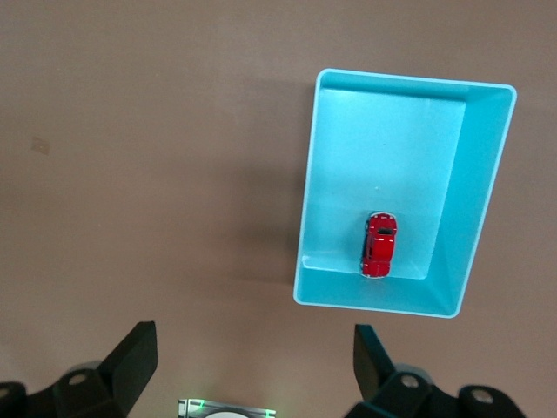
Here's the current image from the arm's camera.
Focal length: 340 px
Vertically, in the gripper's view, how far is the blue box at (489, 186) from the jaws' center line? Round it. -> up by 6 cm
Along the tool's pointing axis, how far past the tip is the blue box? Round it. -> 27 cm
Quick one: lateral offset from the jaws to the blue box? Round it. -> right by 28 cm
